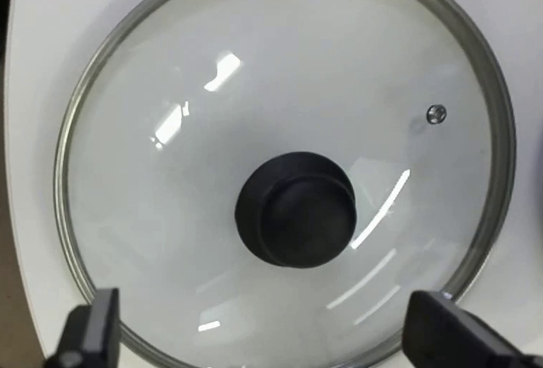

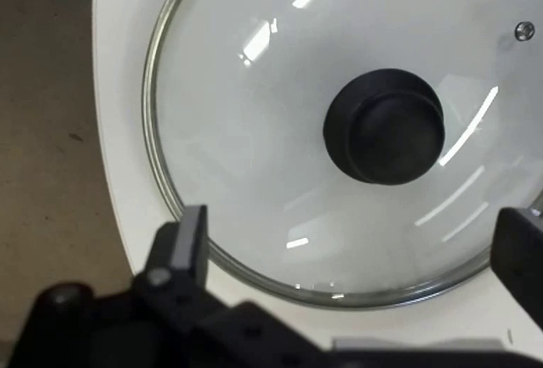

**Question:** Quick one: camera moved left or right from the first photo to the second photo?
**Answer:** left

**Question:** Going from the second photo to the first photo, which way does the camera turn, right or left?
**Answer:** right

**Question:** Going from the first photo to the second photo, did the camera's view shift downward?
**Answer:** yes

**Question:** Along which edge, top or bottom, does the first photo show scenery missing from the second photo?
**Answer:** top

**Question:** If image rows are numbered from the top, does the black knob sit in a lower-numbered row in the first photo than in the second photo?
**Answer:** no

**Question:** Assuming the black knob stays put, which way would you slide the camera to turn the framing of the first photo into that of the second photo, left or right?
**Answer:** left

